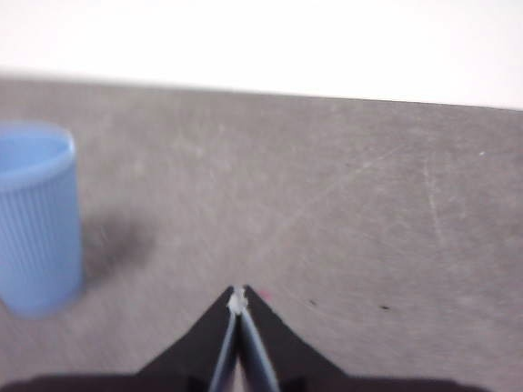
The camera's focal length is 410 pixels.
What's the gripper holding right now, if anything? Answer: Nothing that I can see
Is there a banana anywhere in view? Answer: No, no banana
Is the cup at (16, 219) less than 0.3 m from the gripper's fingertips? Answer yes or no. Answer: Yes.
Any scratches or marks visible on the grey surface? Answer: Yes, a few
